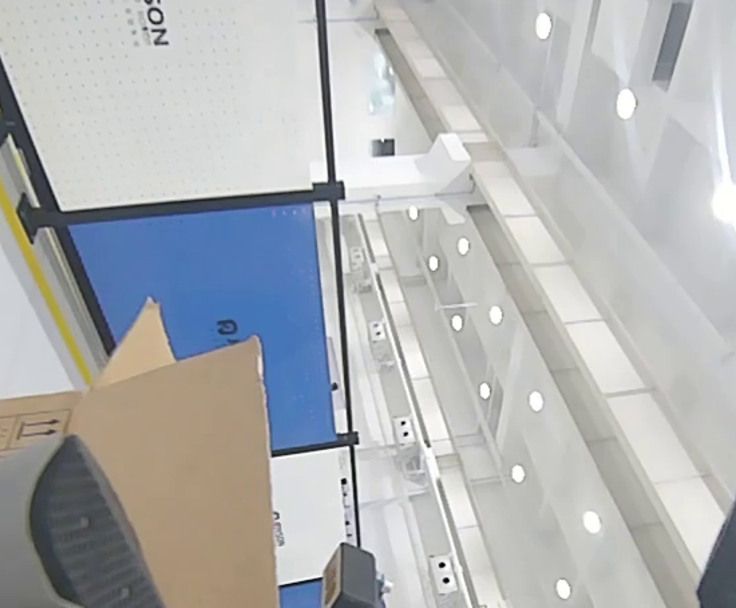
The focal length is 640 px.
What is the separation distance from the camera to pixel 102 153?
243.4cm

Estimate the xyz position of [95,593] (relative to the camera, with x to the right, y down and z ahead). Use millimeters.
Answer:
(-40, 41, 88)

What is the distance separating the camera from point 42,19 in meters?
2.159

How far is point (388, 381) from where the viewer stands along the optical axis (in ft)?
24.828

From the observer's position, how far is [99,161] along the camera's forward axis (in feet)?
8.035

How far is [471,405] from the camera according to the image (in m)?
7.650

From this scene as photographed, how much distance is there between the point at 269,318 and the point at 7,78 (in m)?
1.297

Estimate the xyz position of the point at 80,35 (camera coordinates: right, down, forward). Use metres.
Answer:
(-0.873, -0.803, 2.201)

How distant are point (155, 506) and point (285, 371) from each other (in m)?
2.958

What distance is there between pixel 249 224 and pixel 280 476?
165.7cm

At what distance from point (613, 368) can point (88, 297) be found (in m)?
4.484

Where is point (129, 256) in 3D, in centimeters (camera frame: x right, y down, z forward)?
(-95.1, -18.3, 271.9)

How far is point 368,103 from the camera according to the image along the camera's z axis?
8.270 meters

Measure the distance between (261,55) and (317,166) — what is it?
0.464 metres

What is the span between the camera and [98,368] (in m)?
3.040

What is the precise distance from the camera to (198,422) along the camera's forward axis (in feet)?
1.226

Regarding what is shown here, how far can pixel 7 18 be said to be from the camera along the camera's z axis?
214.0cm
